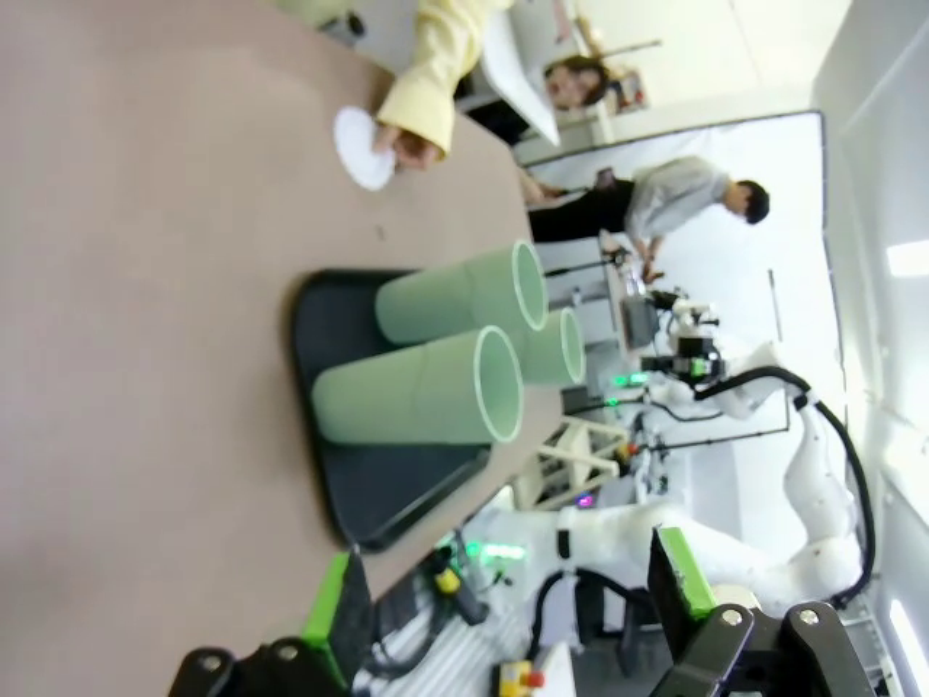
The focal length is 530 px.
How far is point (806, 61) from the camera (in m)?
3.098
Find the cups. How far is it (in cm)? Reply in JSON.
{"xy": [423, 384], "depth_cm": 37.6}
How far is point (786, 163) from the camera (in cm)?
266.2
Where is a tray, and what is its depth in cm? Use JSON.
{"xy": [381, 491], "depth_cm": 50.0}
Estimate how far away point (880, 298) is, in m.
3.195
